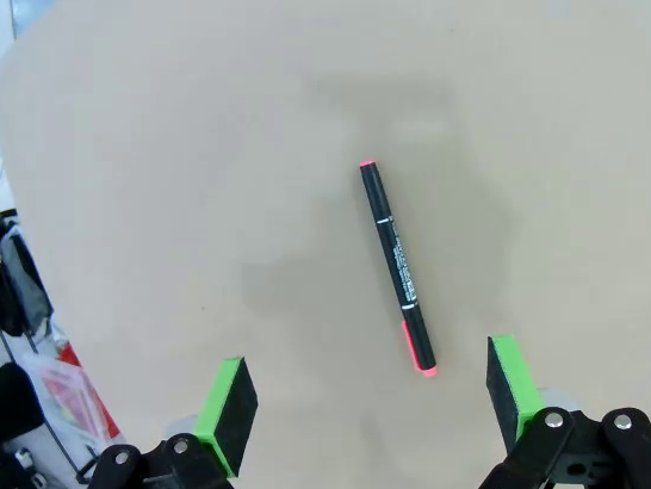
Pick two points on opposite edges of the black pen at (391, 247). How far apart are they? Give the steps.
True size ≈ 13.5 cm
Opposite edges: (367, 161), (428, 375)
Size in the image = √((428 - 367)² + (375 - 161)²) = 223 px
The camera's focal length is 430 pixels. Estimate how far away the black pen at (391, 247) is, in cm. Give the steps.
Depth = focal length × true size / size in the image = 430 × 13.5 / 223 = 26.0 cm
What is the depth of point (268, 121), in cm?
24.8
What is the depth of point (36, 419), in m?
1.010
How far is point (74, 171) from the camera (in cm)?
26.8
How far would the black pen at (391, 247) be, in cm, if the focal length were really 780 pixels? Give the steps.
Depth = focal length × true size / size in the image = 780 × 13.5 / 223 = 47.2 cm
